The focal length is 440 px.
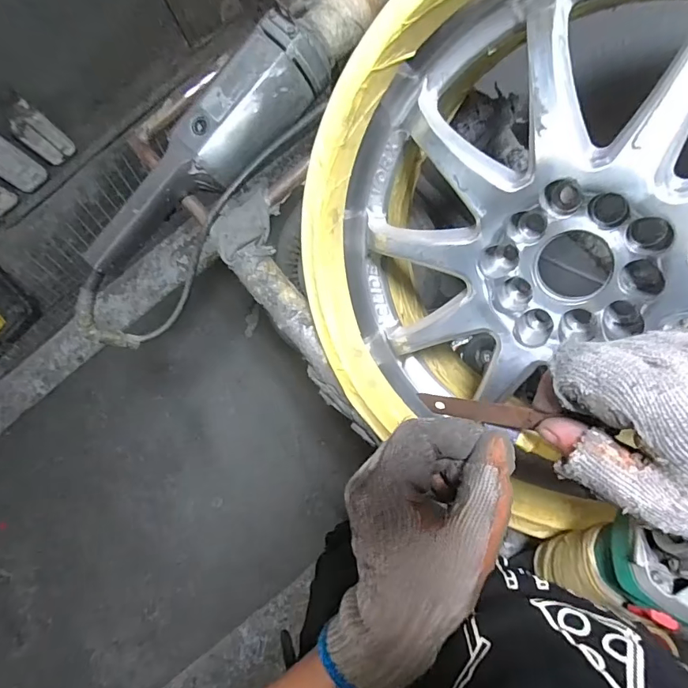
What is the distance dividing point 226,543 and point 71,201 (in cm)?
108.5

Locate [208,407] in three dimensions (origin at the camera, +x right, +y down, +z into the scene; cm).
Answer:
(-37.9, 17.7, 124.4)

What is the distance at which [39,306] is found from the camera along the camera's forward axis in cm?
130.1

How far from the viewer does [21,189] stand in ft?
4.06

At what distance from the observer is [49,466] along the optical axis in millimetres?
1231

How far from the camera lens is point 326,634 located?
10.33 inches

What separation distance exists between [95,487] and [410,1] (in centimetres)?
129.4

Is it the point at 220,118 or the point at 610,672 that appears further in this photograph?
the point at 220,118

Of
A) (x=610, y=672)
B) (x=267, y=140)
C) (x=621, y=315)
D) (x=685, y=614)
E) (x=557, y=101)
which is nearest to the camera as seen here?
(x=610, y=672)

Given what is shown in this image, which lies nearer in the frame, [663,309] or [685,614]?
[685,614]

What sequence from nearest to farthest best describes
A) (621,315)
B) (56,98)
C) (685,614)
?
(685,614), (621,315), (56,98)

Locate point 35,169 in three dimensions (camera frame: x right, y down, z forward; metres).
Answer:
(-0.852, -0.481, 1.236)

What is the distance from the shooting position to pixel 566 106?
31.9cm

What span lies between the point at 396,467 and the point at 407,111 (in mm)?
345

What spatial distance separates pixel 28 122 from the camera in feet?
3.83

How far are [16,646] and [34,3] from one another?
63.47 inches

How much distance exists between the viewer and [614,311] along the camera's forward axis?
387 mm

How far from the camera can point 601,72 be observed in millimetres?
521

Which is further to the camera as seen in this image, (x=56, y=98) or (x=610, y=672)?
(x=56, y=98)

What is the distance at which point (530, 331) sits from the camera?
40.6cm

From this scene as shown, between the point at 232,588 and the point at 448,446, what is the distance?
3.764ft

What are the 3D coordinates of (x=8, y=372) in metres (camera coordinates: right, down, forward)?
(-0.966, 0.082, 1.286)

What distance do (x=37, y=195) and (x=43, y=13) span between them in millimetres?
453
